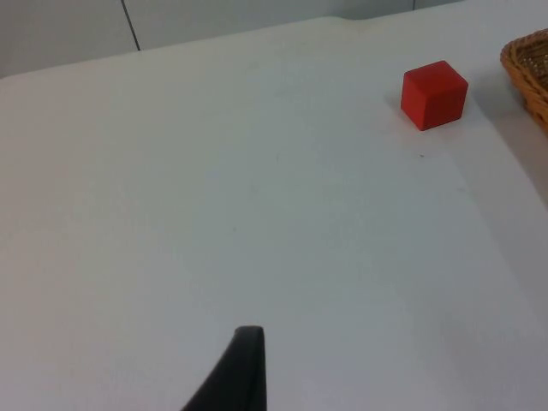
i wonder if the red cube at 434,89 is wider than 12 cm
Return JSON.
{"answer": false}

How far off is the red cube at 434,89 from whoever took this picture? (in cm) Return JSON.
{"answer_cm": 54.7}

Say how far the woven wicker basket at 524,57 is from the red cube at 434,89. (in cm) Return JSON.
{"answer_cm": 10.9}

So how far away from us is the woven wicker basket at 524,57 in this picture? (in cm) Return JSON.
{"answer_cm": 56.5}

